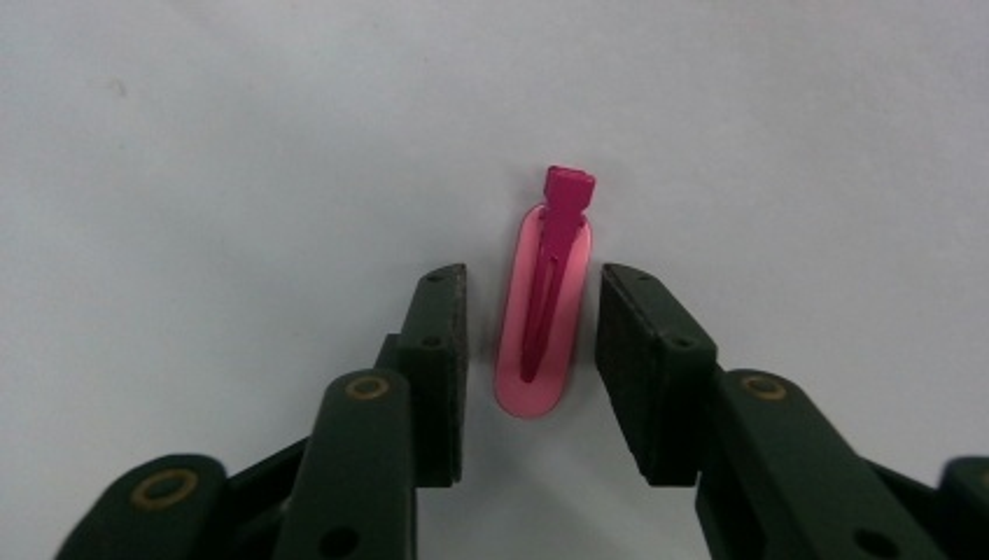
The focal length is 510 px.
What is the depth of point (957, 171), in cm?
10.4
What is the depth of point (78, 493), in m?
0.11
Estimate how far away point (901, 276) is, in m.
0.11
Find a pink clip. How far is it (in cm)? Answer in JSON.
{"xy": [553, 234], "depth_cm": 9.5}
